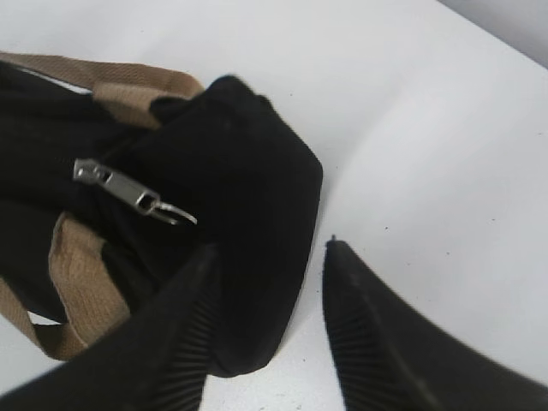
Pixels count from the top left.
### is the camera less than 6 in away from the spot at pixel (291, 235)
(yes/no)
No

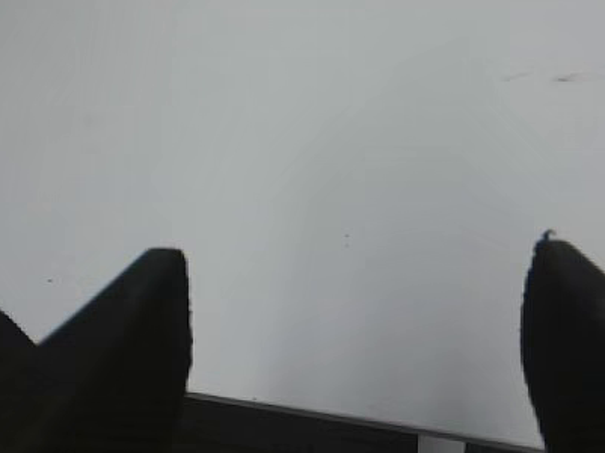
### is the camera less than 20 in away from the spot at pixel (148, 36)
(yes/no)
Yes

